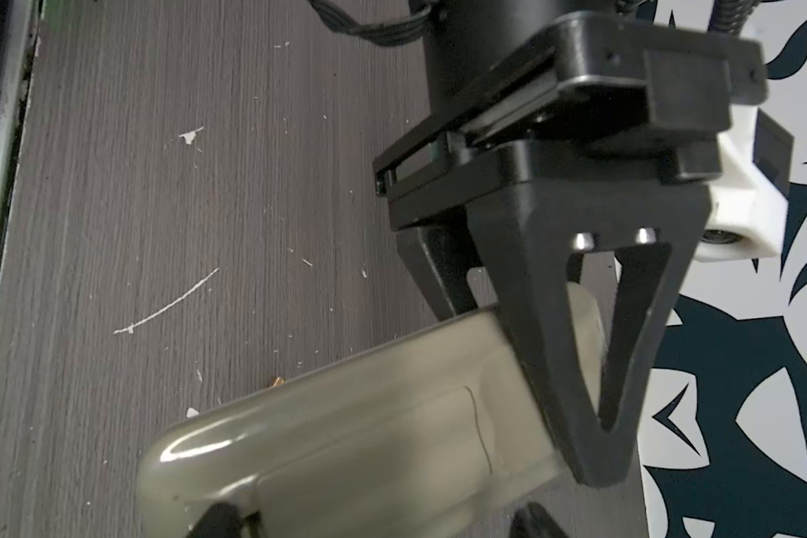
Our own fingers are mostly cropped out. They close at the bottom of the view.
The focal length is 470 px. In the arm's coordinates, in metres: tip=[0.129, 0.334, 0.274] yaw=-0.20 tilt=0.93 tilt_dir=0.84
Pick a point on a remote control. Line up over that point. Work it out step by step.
Remote control: pixel (356, 457)
Where the gripper would land: (343, 517)
Gap right in the image ≈ 0.002 m
Gap up in the image ≈ 0.012 m
Image right, in the arm's axes = (cos(yaw), sin(yaw)) = (cos(-0.20), sin(-0.20)) = (0.980, -0.199)
Image up, in the arm's axes = (-sin(yaw), cos(yaw)) = (0.199, 0.980)
Move = gap right · image right + gap up · image up = 0.002 · (0.980, -0.199) + 0.012 · (0.199, 0.980) = (0.004, 0.011) m
Target = tip + move = (0.129, 0.334) + (0.004, 0.011) = (0.133, 0.345) m
Distance to move = √(0.004² + 0.011²) = 0.012 m
Lined up already (within 0.02 m)? 0.012 < 0.02, so yes
